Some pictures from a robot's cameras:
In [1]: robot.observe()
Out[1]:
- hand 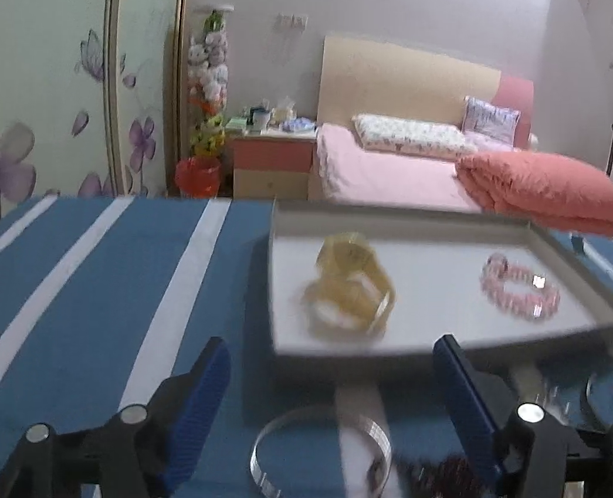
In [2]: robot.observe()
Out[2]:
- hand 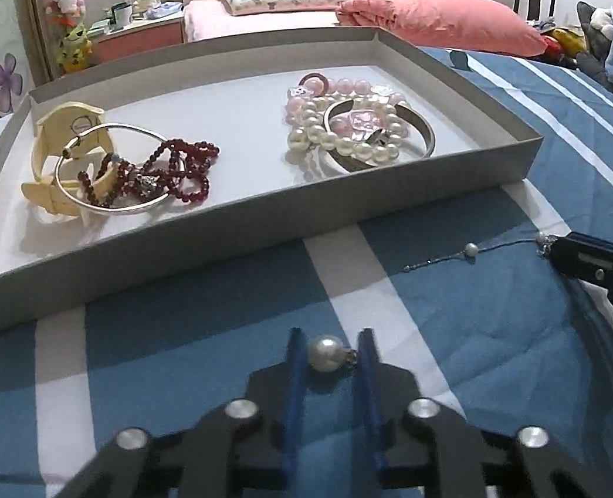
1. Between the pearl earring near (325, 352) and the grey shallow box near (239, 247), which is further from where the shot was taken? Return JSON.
{"value": "grey shallow box"}
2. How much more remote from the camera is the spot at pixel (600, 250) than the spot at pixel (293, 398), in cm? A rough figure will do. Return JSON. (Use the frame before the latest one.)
{"value_cm": 22}
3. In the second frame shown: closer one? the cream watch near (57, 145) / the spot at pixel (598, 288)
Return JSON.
{"value": "spot at pixel (598, 288)"}
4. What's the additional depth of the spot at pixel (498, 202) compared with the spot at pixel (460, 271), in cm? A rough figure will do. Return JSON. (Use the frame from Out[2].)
{"value_cm": 3}
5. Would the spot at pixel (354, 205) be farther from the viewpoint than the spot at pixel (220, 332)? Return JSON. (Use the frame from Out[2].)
{"value": true}
